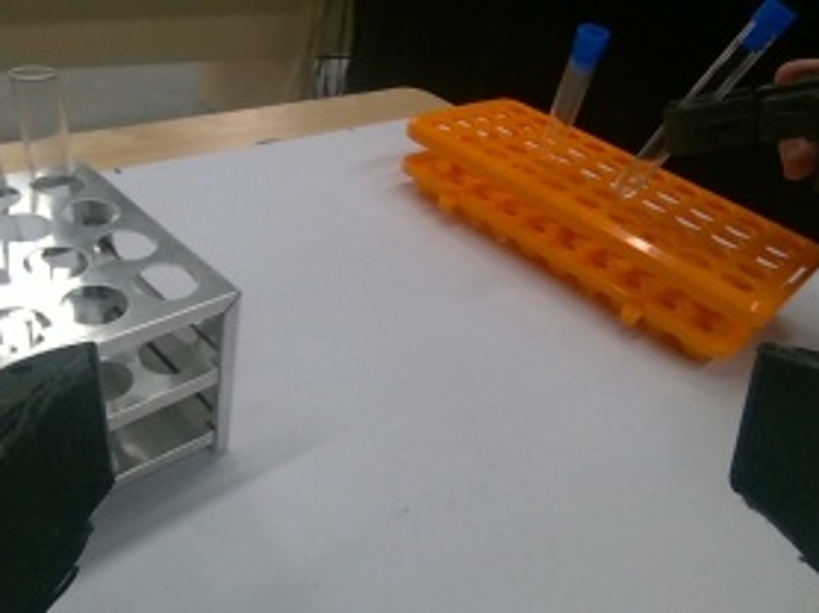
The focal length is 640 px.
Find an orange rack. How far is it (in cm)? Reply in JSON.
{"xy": [693, 266], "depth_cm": 33.3}
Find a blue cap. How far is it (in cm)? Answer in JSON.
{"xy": [590, 36], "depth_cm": 33.5}
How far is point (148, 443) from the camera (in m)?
0.219
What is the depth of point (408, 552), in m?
0.226
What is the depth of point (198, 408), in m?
0.236
